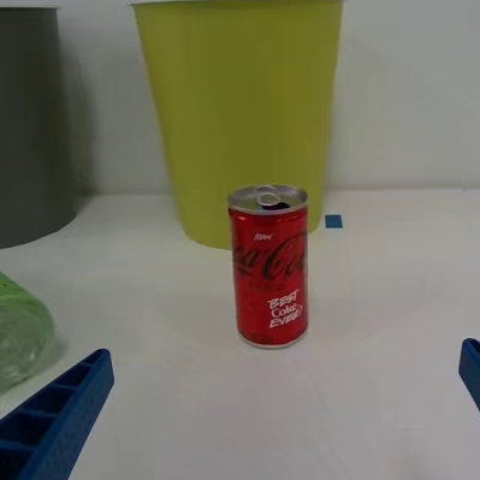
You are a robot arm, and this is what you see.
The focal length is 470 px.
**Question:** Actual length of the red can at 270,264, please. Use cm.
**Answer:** 10.9 centimetres.

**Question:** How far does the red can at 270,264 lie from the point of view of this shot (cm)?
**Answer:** 29.8 centimetres.

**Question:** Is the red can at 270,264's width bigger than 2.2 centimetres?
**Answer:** Yep.

